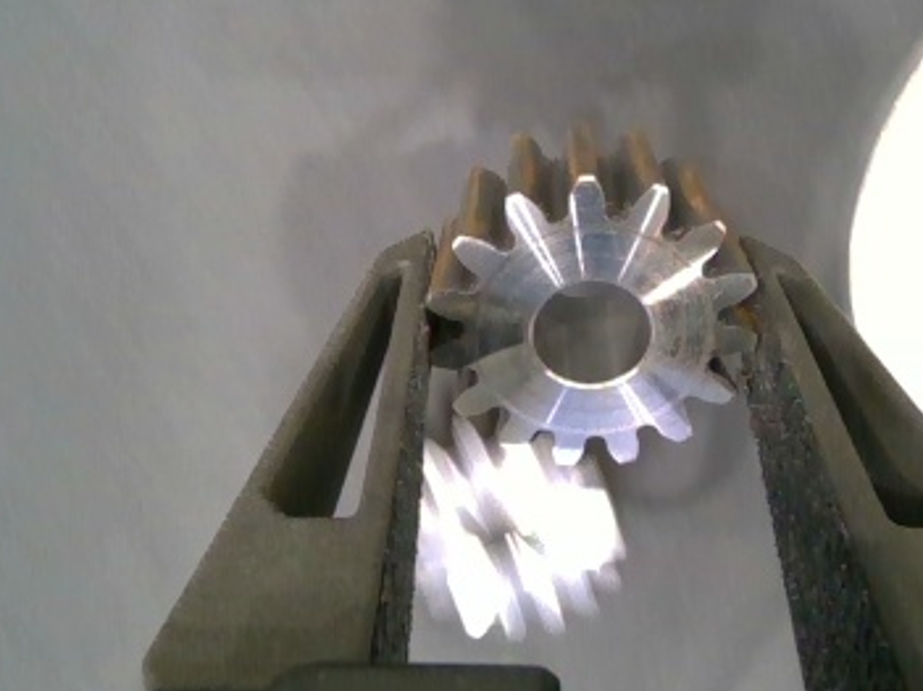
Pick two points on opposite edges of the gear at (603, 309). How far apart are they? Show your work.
True span ≈ 3.4 cm
Edge pixels: (602, 192), (606, 444)
Apparent span = √((606 − 602)² + (444 − 192)²) = 252 px
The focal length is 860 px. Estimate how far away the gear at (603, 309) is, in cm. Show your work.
Depth = focal length × true span / apparent span = 860 × 3.4 / 252 = 11.6 cm
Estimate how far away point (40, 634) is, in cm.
24.0
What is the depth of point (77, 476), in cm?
21.5
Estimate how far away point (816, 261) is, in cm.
18.8
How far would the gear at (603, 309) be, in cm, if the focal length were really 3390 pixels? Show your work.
Depth = focal length × true span / apparent span = 3390 × 3.4 / 252 = 45.7 cm
